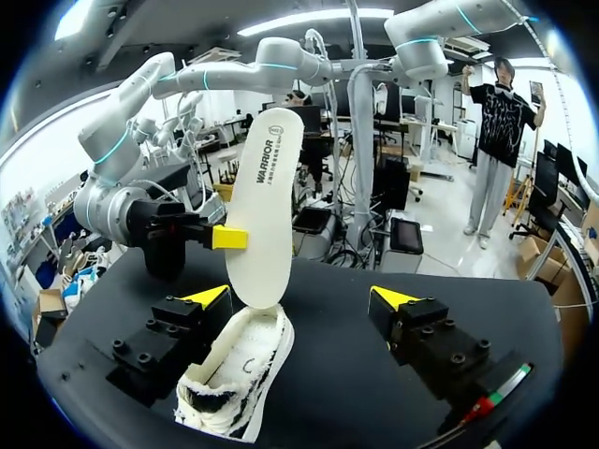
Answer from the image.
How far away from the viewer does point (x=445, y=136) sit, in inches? I'd say 152.4 in.
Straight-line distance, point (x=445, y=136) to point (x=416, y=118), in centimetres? Around 216.6 cm.
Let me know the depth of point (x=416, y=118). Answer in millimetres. Approximately 2733 mm.
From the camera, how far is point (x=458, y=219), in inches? Depth: 65.8 in.
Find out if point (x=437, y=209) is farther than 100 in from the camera nope
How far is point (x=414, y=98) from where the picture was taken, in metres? Point (x=414, y=98) sits about 2.421 m away.
